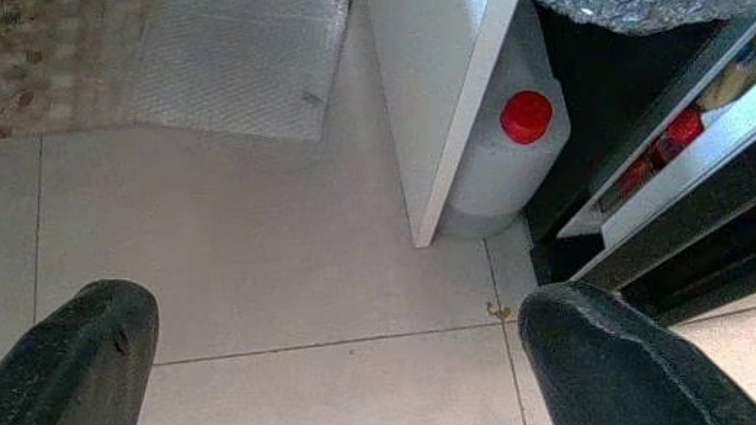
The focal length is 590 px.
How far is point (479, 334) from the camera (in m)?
0.687
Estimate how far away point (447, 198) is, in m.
0.615
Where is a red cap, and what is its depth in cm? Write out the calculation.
Location: (525, 117)
Endpoints: (514, 140), (538, 93)
Span in the image = √((538 − 514)² + (140 − 93)²) = 53 px
True span ≈ 4.3 cm
Depth = focal length × true span / span in the image = 590 × 4.3 / 53 = 47.9 cm
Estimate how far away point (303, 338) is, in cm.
69.7
